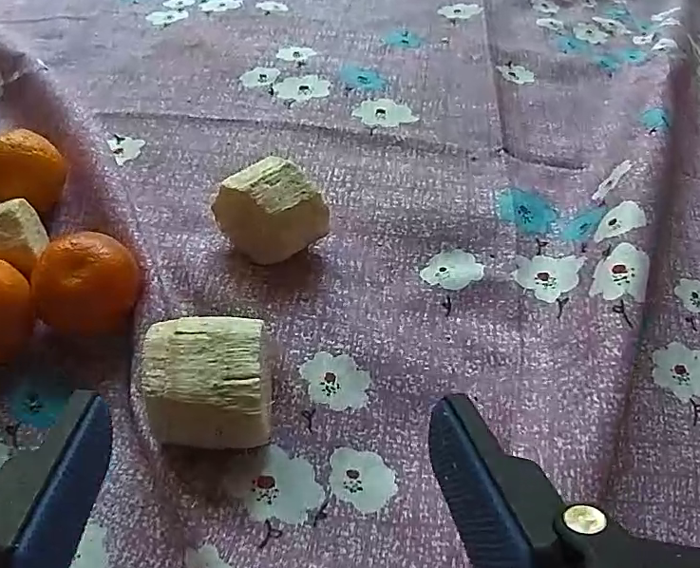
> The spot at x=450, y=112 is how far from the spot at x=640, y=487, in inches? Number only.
7.2
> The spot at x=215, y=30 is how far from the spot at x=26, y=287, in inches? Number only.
8.4
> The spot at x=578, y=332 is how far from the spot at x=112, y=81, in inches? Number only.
10.0
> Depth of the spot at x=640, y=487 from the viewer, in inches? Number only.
5.8
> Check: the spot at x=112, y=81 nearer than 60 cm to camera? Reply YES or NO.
YES
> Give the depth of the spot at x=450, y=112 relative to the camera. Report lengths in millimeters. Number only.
260
